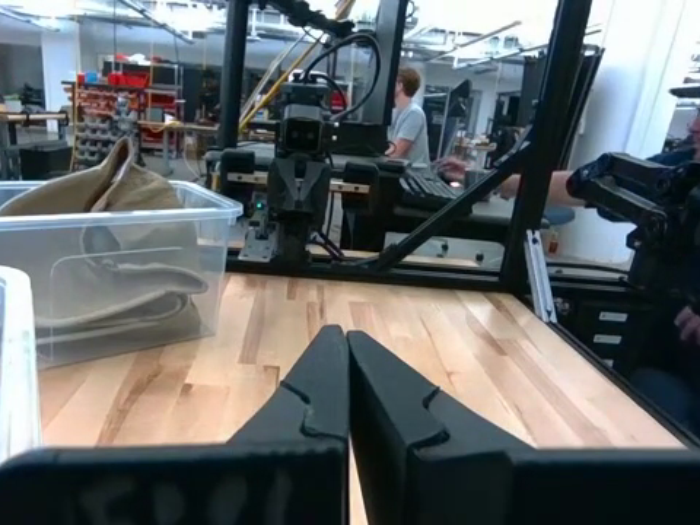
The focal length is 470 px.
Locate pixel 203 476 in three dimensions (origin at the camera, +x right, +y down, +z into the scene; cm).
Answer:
(-1.1, 1.6, 3.5)

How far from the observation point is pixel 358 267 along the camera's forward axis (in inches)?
23.52

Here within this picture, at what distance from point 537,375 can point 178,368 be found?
30.1 centimetres

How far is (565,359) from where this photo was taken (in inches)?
17.54

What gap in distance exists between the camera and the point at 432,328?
472mm

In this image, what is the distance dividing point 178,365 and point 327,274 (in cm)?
24.8

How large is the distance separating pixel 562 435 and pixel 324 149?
349 millimetres

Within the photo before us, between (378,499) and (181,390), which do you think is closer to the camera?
(378,499)

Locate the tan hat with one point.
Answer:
(114, 190)

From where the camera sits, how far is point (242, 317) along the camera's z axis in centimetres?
45.4

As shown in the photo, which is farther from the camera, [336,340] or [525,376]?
[525,376]

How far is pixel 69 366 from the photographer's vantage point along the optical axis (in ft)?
1.170

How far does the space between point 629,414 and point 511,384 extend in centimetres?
8.7

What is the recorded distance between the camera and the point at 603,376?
431mm

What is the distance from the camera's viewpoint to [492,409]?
371 mm

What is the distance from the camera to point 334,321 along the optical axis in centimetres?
47.0

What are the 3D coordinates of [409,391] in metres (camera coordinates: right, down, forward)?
(0.009, 0.020, 0.075)

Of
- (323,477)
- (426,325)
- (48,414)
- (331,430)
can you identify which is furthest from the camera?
(426,325)
